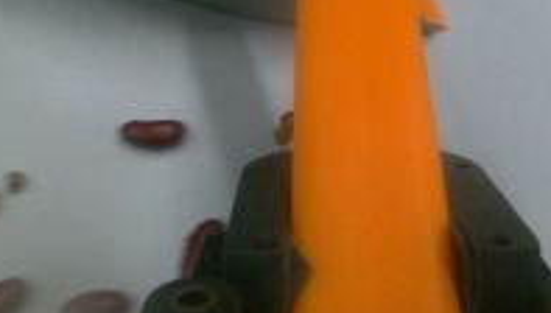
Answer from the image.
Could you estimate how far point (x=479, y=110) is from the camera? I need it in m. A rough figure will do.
0.19 m
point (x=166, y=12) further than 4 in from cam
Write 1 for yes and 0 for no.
1
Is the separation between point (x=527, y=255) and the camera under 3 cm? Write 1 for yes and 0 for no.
0
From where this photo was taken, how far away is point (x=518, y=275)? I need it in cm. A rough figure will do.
7 cm
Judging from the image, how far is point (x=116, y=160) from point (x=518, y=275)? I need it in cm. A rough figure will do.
11 cm
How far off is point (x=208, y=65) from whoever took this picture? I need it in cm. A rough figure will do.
18 cm
